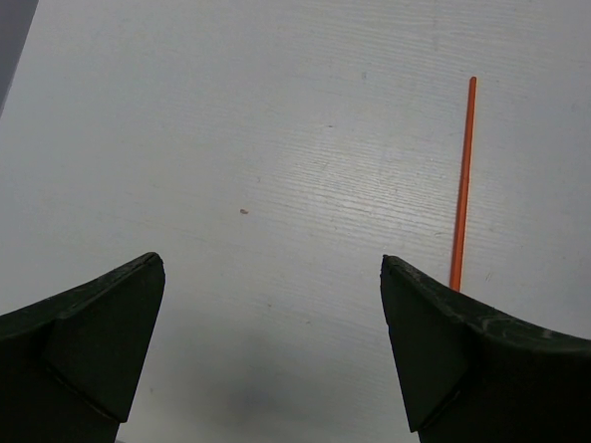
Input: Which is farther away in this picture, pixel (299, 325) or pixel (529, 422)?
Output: Pixel (299, 325).
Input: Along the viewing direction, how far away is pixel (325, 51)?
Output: About 0.332 m.
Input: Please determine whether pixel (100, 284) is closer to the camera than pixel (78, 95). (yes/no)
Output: Yes.
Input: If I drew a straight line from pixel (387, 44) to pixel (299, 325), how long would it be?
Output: About 0.243 m.
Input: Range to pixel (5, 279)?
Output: About 0.338 m.
